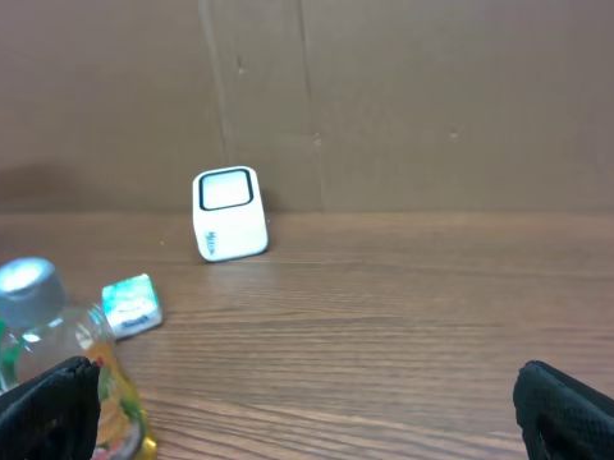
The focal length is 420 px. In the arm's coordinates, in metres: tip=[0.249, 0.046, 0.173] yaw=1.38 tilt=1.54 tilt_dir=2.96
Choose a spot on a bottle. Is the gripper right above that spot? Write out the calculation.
Bottle: pixel (55, 331)
Where the gripper would land: below the picture
Offset right in the picture ≈ -0.150 m
Offset up in the picture ≈ 0.105 m
Picture right, in the arm's axes = (cos(yaw), sin(yaw)) = (cos(1.38), sin(1.38)) = (0.190, 0.982)
Picture up, in the arm's axes = (-sin(yaw), cos(yaw)) = (-0.982, 0.190)
Move = offset right × picture right + offset up × picture up = -0.150 × (0.190, 0.982) + 0.105 × (-0.982, 0.190) = (-0.132, -0.127) m
Goal = tip + move = (0.249, 0.046) + (-0.132, -0.127) = (0.117, -0.081) m
Length of the move = √((-0.132)² + (-0.127)²) = 0.183 m
Lined up (within 0.02 m)? 0.183 ≥ 0.02, so no
